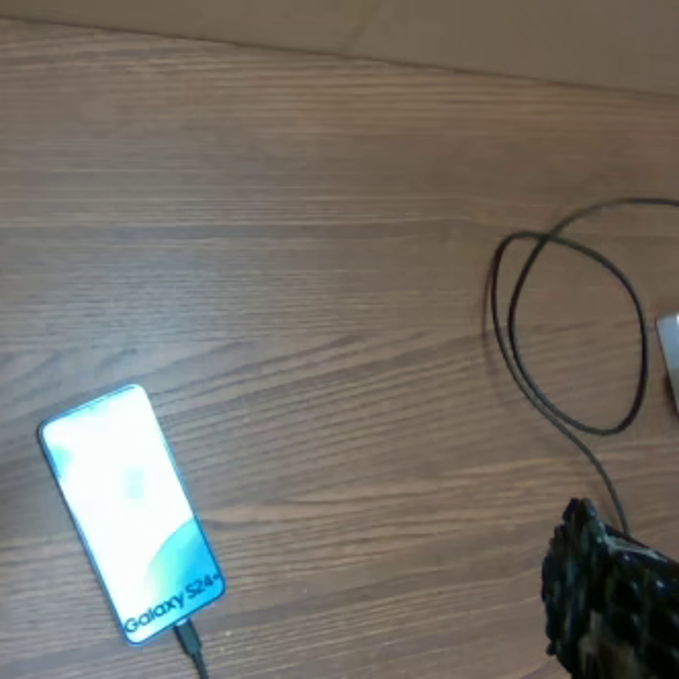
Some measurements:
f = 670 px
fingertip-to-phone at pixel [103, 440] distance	37 cm
